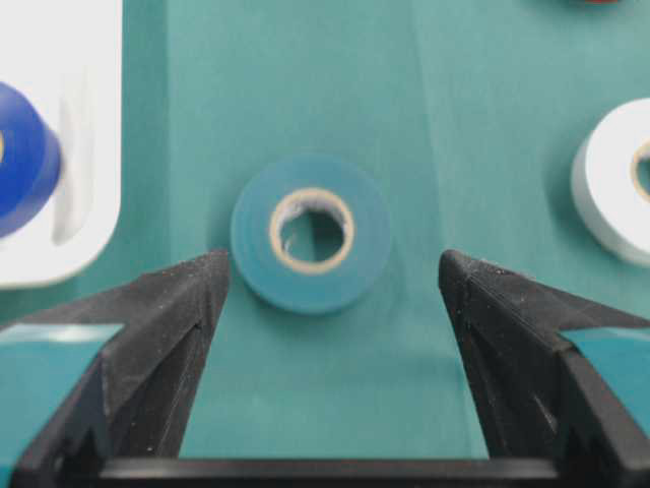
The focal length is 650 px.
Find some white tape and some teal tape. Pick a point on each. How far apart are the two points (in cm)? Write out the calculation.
White tape: at (614, 183), depth ~ 29.4 cm
Teal tape: at (312, 232), depth ~ 30.3 cm
Gap across the image ~ 14.0 cm
Depth gap = 30.3 - 29.4 = 0.9 cm
Distance = sqrt(gap across the image**2 + depth gap**2) = sqrt(14.0**2 + 0.9**2) = 14.0 cm
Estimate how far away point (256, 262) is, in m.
0.280
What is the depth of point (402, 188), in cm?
31.1
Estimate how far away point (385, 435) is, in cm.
27.8
